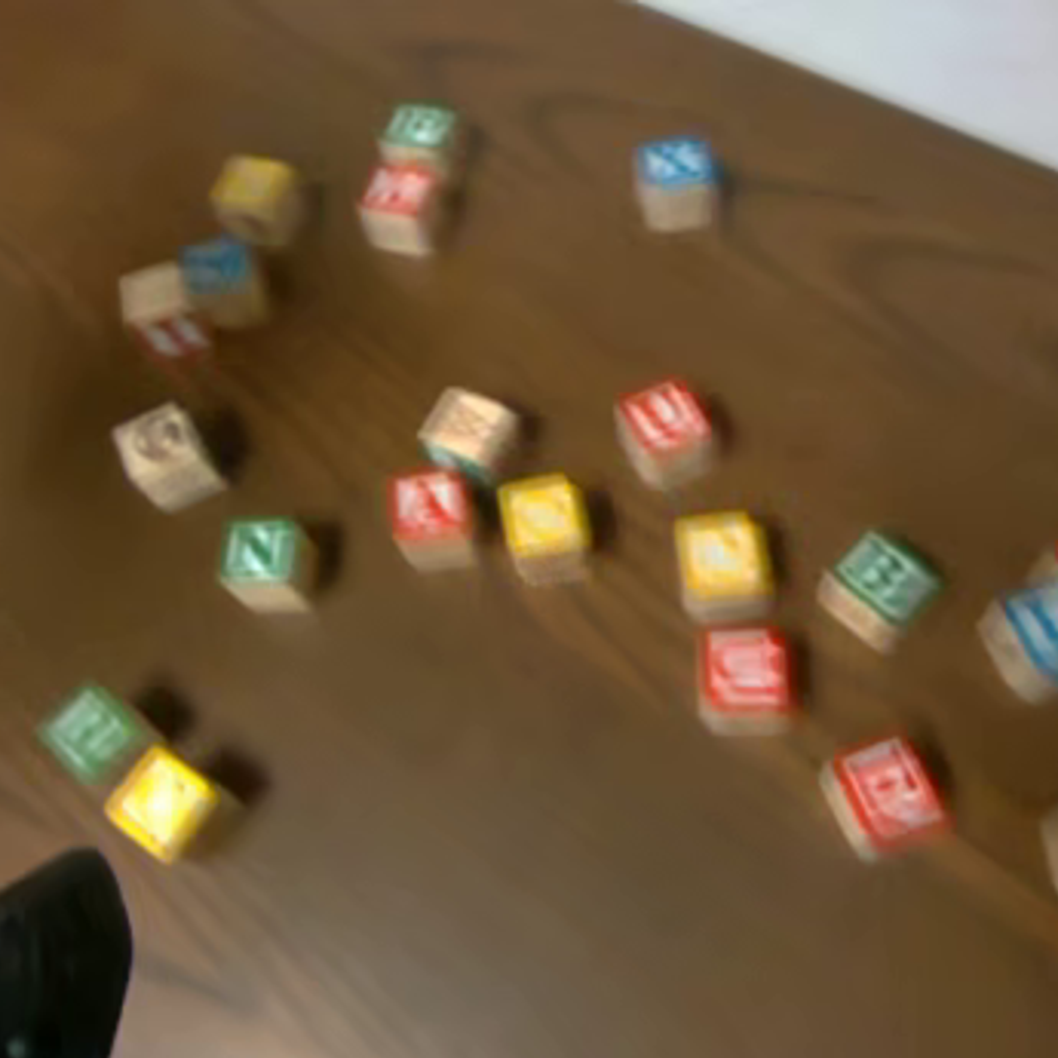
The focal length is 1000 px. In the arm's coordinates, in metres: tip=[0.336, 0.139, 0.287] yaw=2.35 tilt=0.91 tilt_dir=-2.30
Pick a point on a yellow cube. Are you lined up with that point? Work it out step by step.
Yellow cube: at (167, 798)
Where the gripper would land if it went straight down: (669, 1021)
Gap right in the picture ≈ -0.186 m
Gap up in the picture ≈ 0.073 m
Picture right, in the arm's axes = (cos(yaw), sin(yaw)) = (cos(2.35), sin(2.35)) = (-0.703, 0.711)
Picture up, in the arm's axes = (-sin(yaw), cos(yaw)) = (-0.711, -0.703)
Move = gap right * picture right + gap up * picture up = -0.186 * (-0.703, 0.711) + 0.073 * (-0.711, -0.703) = (0.079, -0.184) m
Goal = tip + move = (0.336, 0.139) + (0.079, -0.184) = (0.415, -0.045) m
Length of the move = sqrt(0.079^2 + (-0.184)^2) = 0.200 m
Lined up (within 0.02 m)? 0.200 >= 0.02, so no
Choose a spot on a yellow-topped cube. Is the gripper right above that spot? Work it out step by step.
Yellow-topped cube: at (719, 538)
Where the gripper would land if it went straight down: (669, 1021)
Gap right in the picture ≈ 0.024 m
Gap up in the picture ≈ 0.174 m
Picture right, in the arm's axes = (cos(yaw), sin(yaw)) = (cos(2.35), sin(2.35)) = (-0.703, 0.711)
Picture up, in the arm's axes = (-sin(yaw), cos(yaw)) = (-0.711, -0.703)
Move = gap right * picture right + gap up * picture up = 0.024 * (-0.703, 0.711) + 0.174 * (-0.711, -0.703) = (-0.141, -0.105) m
Goal = tip + move = (0.336, 0.139) + (-0.141, -0.105) = (0.195, 0.034) m
Length of the move = sqrt((-0.141)^2 + (-0.105)^2) = 0.176 m
Lined up (within 0.02 m)? 0.176 >= 0.02, so no
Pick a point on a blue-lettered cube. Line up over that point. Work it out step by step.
Blue-lettered cube: at (1053, 648)
Where the gripper would land if it went straight down: (669, 1021)
Gap right in the picture ≈ 0.147 m
Gap up in the picture ≈ 0.126 m
Picture right, in the arm's axes = (cos(yaw), sin(yaw)) = (cos(2.35), sin(2.35)) = (-0.703, 0.711)
Picture up, in the arm's axes = (-sin(yaw), cos(yaw)) = (-0.711, -0.703)
Move = gap right * picture right + gap up * picture up = 0.147 * (-0.703, 0.711) + 0.126 * (-0.711, -0.703) = (-0.193, 0.016) m
Goal = tip + move = (0.336, 0.139) + (-0.193, 0.016) = (0.143, 0.155) m
Length of the move = sqrt((-0.193)^2 + 0.016^2) = 0.194 m
Already lined up (within 0.02 m)? 0.194 >= 0.02, so no
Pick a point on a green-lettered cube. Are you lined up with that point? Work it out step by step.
Green-lettered cube: at (99, 734)
Where the gripper would land if it went straight down: (669, 1021)
Gap right in the picture ≈ -0.217 m
Gap up in the picture ≈ 0.098 m
Picture right, in the arm's axes = (cos(yaw), sin(yaw)) = (cos(2.35), sin(2.35)) = (-0.703, 0.711)
Picture up, in the arm's axes = (-sin(yaw), cos(yaw)) = (-0.711, -0.703)
Move = gap right * picture right + gap up * picture up = -0.217 * (-0.703, 0.711) + 0.098 * (-0.711, -0.703) = (0.083, -0.223) m
Goal = tip + move = (0.336, 0.139) + (0.083, -0.223) = (0.419, -0.084) m
Length of the move = sqrt(0.083^2 + (-0.223)^2) = 0.238 m
Lined up (within 0.02 m)? 0.238 >= 0.02, so no
